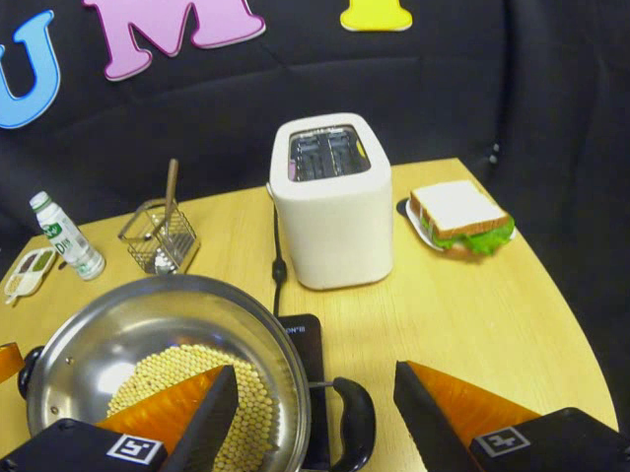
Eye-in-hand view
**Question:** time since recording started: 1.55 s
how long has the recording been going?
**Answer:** 1.55 s

**Question:** What's the distance from my viewpoint to the sandwich at column 460, row 216 in centimetres? Tell me briefly.
**Answer:** Roughly 37.4 cm from the viewpoint.

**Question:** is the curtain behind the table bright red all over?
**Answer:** no, it's black

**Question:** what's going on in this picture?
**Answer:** a gripper with orange and black fingers is over a wooden table with a metal pan of small yellowish balls, a white toaster, a sandwich on a plate, a small bottle and a wire holder, in front of a black backdrop with colorful letters.

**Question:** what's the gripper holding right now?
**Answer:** nothing, it looks open and empty

